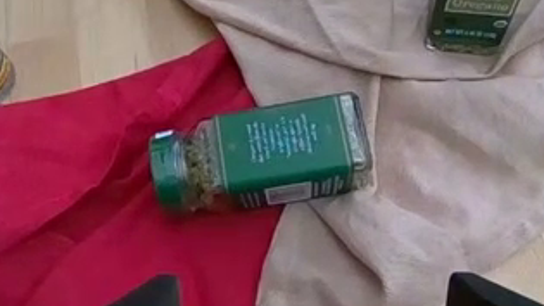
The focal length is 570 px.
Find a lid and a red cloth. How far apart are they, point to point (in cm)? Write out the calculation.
Lid: pixel (168, 165), depth ~ 28.4 cm
Red cloth: pixel (7, 227), depth ~ 28.5 cm
Offset across the image ~ 8.8 cm
Depth offset = 28.5 - 28.4 = 0.1 cm
Straight-line distance = sqrt(offset across the image**2 + depth offset**2) = sqrt(8.8**2 + 0.1**2) = 8.8 cm
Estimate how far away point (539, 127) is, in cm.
30.4
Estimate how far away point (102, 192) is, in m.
0.306
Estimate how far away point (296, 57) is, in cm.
32.1
